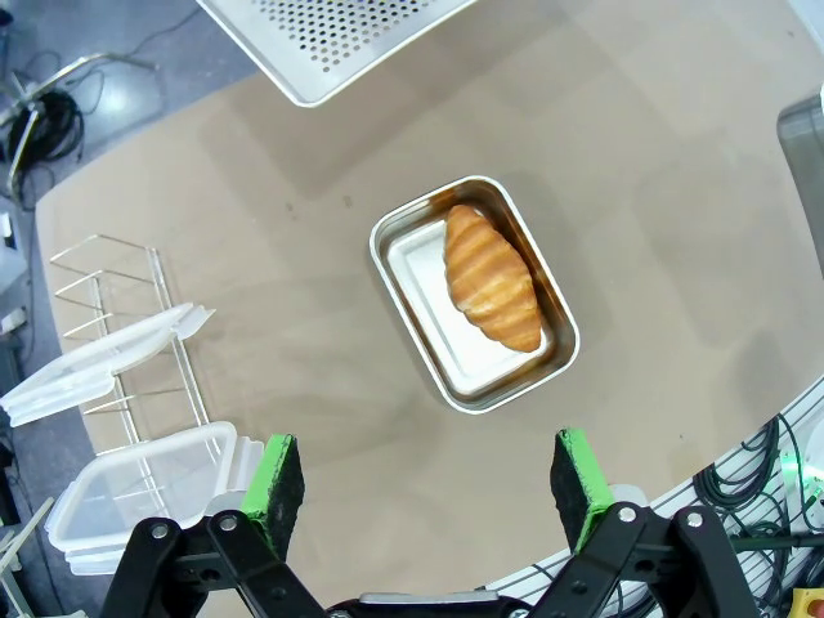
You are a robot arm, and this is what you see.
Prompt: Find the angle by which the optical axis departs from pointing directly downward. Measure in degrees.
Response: 4°.

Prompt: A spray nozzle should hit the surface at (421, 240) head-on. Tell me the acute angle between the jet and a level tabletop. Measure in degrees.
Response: 86°.

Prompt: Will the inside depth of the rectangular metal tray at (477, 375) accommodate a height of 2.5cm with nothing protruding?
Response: Yes.

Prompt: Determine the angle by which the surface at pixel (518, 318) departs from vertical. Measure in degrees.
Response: 67°.

